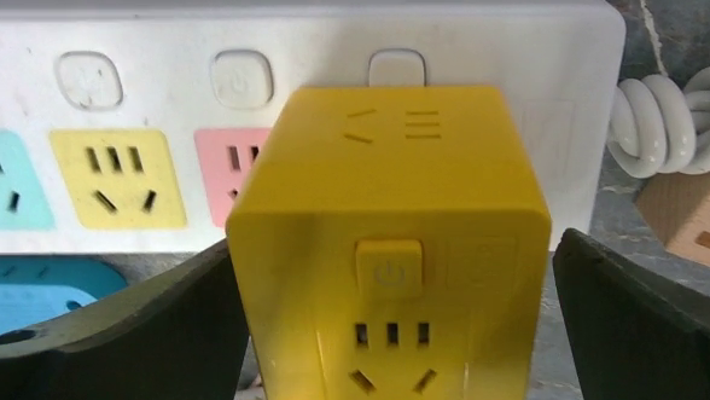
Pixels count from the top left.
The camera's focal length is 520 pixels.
the white power strip axial distance ahead of gripper ... 3.0 cm
gap fingertips the yellow cube adapter ... 5.6 cm
the white power strip left-right relation to gripper ... Left
